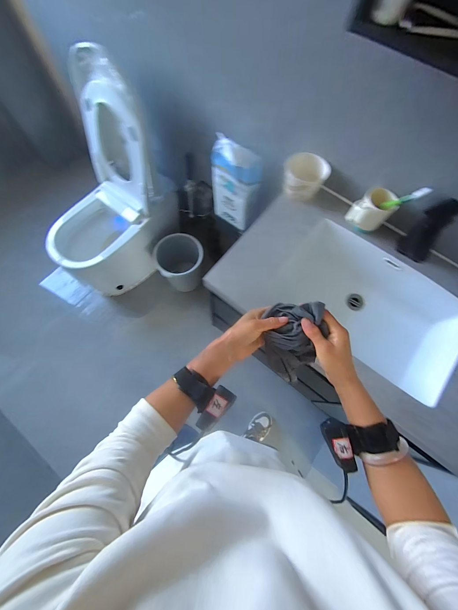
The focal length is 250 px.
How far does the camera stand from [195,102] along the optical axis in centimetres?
121.5

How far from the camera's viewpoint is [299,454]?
4.446 ft

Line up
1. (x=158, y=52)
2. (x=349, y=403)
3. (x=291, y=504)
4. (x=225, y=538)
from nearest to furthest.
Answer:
(x=225, y=538), (x=291, y=504), (x=349, y=403), (x=158, y=52)

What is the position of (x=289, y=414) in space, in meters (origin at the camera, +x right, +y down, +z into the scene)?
(0.349, 0.629, 1.434)

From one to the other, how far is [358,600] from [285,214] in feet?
2.437

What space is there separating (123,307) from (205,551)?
148.0cm

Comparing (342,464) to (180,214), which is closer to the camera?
(342,464)

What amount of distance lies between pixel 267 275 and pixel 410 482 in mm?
524

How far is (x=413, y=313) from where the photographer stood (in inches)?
30.17

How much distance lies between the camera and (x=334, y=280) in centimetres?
84.5

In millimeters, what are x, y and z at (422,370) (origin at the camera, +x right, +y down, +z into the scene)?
(539, 183, 696)

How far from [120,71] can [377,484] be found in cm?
166.7

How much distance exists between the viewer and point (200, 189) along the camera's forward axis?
48.75 inches

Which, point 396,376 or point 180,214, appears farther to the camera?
point 180,214

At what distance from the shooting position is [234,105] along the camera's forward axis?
3.949 feet

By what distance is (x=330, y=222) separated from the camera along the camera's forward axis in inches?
30.51

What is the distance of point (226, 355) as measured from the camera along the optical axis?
1.331 ft

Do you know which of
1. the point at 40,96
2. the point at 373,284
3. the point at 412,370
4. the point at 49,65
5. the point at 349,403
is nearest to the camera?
the point at 349,403

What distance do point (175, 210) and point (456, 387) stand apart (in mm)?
1381

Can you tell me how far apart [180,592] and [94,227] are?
146.3 cm

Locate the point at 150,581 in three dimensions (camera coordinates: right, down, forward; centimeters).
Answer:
(-5.4, 18.9, 17.1)

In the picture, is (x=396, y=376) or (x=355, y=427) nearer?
(x=355, y=427)

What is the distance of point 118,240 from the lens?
1224 millimetres
